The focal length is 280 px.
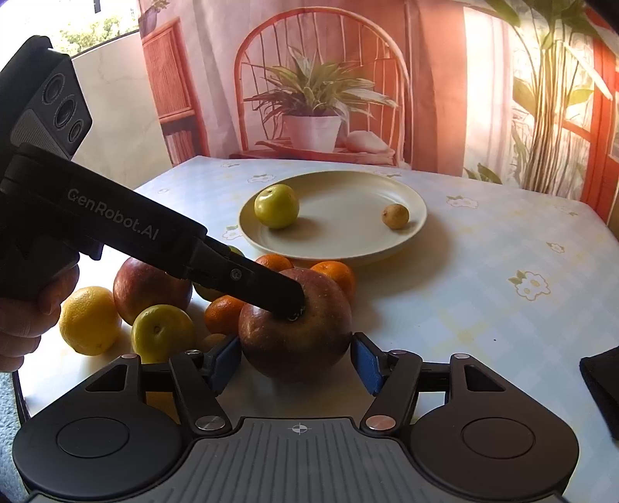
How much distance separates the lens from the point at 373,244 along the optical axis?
0.264m

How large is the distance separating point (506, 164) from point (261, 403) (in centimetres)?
58.6

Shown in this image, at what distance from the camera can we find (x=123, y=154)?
35.02 inches

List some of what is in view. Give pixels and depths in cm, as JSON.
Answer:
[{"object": "lemon", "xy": [89, 321], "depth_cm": 17.9}]

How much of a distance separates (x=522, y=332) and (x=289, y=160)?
18.46 inches

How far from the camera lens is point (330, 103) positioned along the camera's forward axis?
0.518 meters

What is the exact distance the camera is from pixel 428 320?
191 mm

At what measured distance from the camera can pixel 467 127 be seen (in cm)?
43.0

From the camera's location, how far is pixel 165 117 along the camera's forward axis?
0.718m

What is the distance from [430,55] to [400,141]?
192 mm

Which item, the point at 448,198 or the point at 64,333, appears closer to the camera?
the point at 64,333

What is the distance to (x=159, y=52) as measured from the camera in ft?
1.868

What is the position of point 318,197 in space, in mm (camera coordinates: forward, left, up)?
(352, -28, 91)

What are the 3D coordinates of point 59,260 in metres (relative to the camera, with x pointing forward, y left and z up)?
(0.099, 0.109, 0.004)

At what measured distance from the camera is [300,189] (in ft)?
1.181

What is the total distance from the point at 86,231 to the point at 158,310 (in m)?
0.108

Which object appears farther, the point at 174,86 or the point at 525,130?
the point at 174,86

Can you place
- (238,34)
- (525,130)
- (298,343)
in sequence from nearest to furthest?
1. (298,343)
2. (525,130)
3. (238,34)
